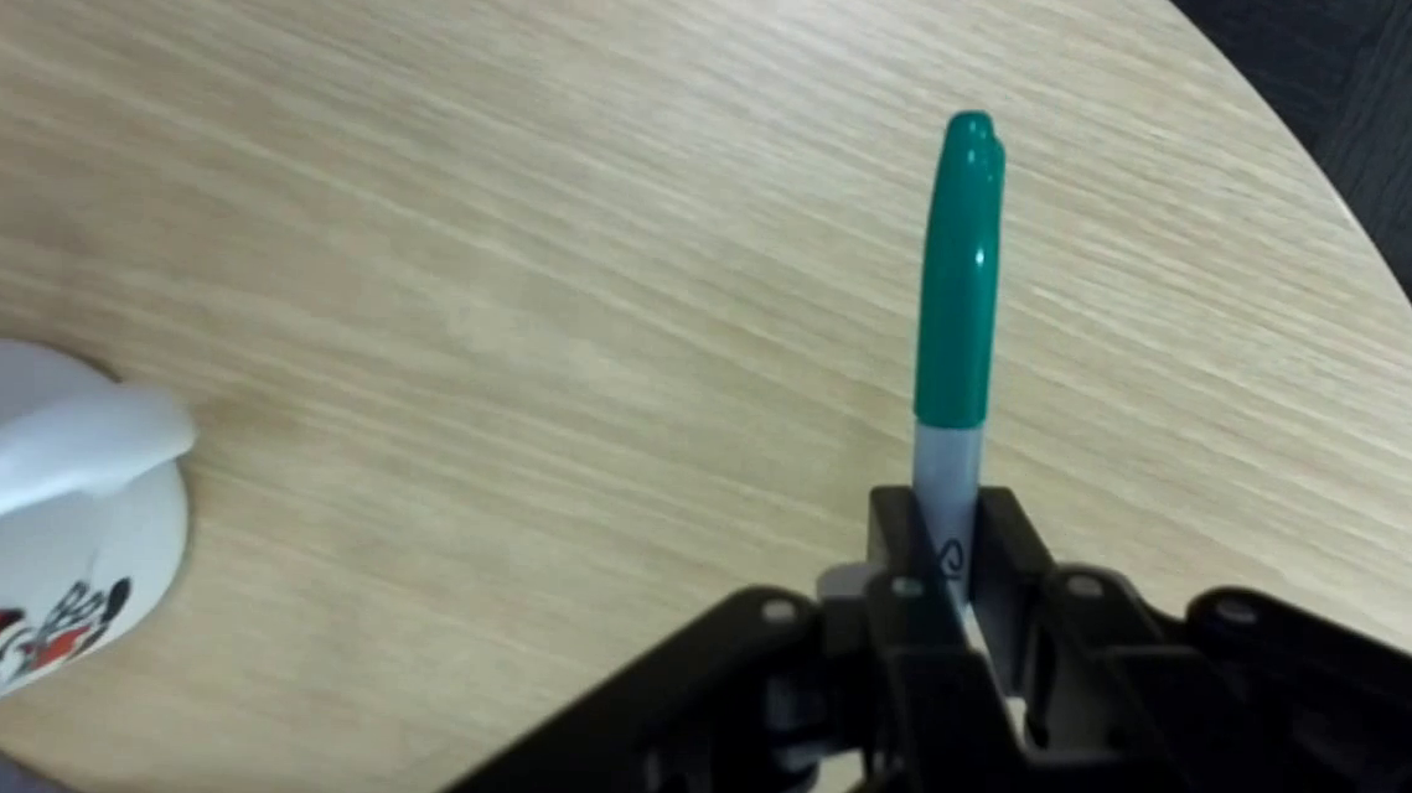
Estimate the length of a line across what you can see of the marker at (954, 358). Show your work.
Actual size ≈ 1.2 cm
Edges: (918, 357), (991, 361)
Size in pixels = sqrt((991 - 918)^2 + (361 - 357)^2) = 73 px
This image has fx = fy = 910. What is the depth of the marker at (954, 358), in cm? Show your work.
Depth = focal length * actual size / size in pixels = 910 * 1.2 / 73 = 15.0 cm
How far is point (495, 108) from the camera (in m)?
0.252
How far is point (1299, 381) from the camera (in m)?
0.271
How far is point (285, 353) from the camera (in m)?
0.265
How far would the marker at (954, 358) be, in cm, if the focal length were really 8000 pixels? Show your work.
Depth = focal length * actual size / size in pixels = 8000 * 1.2 / 73 = 131.5 cm
